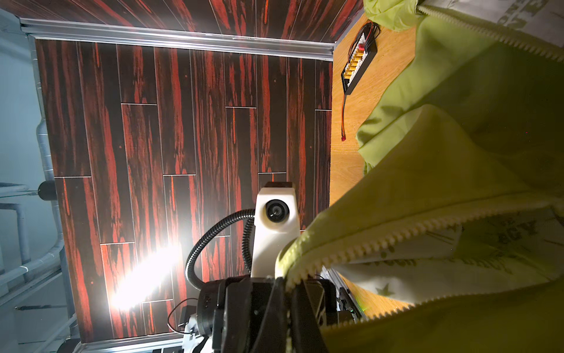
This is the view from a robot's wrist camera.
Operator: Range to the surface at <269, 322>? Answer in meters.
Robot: 0.068 m
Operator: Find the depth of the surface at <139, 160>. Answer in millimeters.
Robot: 689 mm
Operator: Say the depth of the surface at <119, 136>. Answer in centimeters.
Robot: 67.1 cm
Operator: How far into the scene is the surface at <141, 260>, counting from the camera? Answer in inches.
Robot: 28.7 in
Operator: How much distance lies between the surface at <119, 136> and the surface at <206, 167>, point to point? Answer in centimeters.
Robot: 29.8 cm
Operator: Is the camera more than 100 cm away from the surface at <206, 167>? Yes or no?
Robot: no
